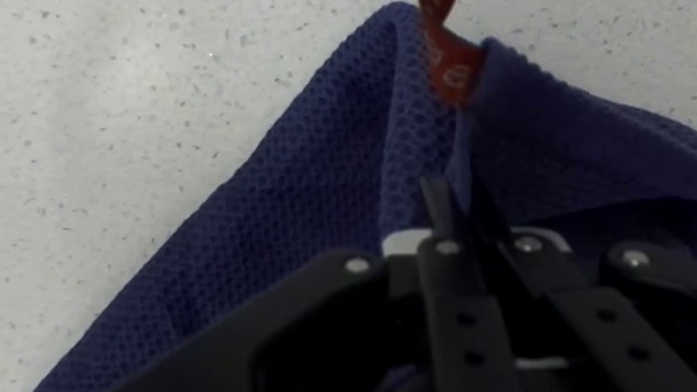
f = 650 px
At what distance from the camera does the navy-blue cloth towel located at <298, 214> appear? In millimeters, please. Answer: 271 millimetres.
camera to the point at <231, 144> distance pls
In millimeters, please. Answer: 278 millimetres.
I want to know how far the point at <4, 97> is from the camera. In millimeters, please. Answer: 267 millimetres.
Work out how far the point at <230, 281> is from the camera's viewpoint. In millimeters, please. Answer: 278 millimetres.
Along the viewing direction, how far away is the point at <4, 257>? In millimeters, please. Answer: 291 millimetres.
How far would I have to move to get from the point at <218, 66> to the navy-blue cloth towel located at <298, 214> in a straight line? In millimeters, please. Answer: 70 millimetres.
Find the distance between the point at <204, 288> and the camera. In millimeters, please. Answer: 277 millimetres.
